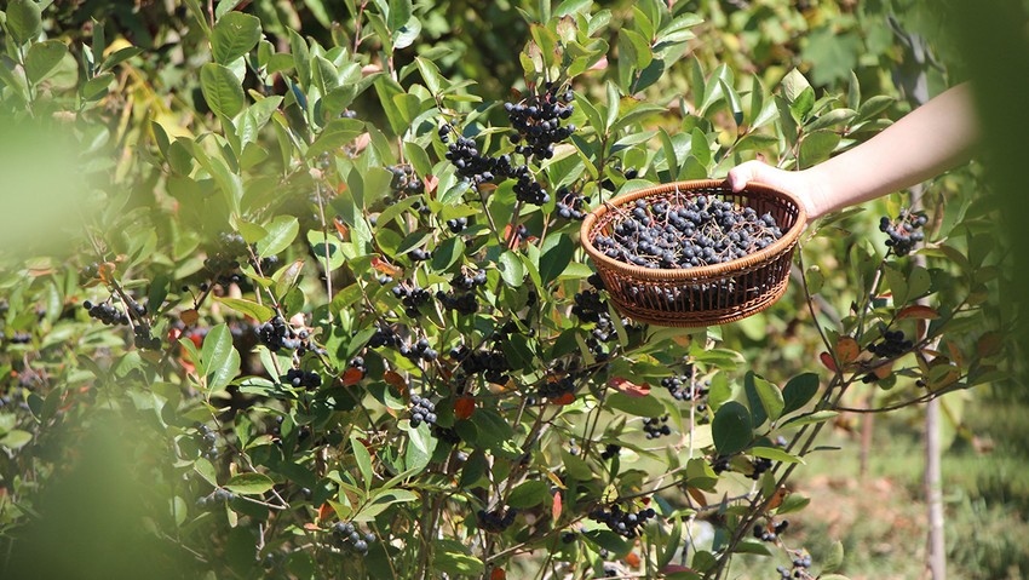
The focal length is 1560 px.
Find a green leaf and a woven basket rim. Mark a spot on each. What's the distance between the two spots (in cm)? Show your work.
Green leaf: at (219, 359), depth ≈ 180.1 cm
Woven basket rim: at (707, 269), depth ≈ 159.6 cm
Gap across the image ≈ 54.8 cm
Depth gap = 180.1 − 159.6 = 20.5 cm
Straight-line distance = √(gap across the image² + depth gap²) = √(54.8² + 20.5²) = 58.5 cm
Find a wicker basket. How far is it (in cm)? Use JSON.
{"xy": [700, 281], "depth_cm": 161.4}
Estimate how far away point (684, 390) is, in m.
2.102
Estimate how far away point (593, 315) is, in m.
1.802
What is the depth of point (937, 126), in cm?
162.3
